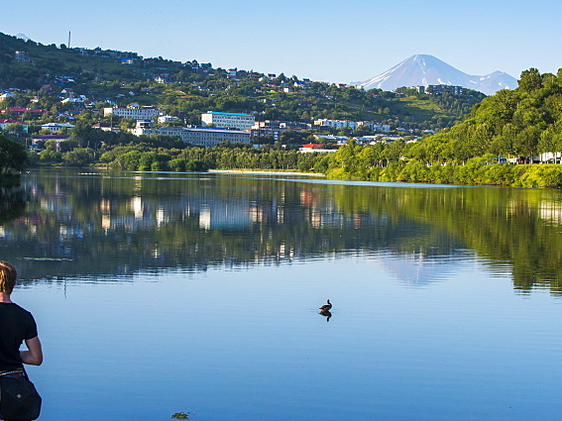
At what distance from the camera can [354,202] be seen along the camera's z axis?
67764mm

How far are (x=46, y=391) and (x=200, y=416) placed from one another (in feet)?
8.02

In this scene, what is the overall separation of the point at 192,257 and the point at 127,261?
8.47 ft

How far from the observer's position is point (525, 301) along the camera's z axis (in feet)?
70.8

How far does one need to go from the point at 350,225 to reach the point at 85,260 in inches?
787

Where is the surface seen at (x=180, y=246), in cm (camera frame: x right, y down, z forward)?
(-378, 135, 3279)

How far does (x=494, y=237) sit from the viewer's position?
39.3 m

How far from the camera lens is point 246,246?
3359cm

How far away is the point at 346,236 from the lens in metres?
38.8

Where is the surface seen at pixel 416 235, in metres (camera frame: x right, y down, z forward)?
(6.16, 1.13, 39.68)

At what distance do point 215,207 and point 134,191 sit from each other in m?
24.9

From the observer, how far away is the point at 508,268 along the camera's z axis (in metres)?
28.0

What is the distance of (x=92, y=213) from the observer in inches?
1921

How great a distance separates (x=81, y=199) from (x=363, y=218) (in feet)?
76.8

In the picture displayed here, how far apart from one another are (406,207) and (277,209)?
10.8 m

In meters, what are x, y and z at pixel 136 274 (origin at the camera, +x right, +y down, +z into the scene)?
(-4.10, 1.83, 24.61)

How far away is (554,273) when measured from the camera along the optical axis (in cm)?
2667

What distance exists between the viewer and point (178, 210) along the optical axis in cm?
5323
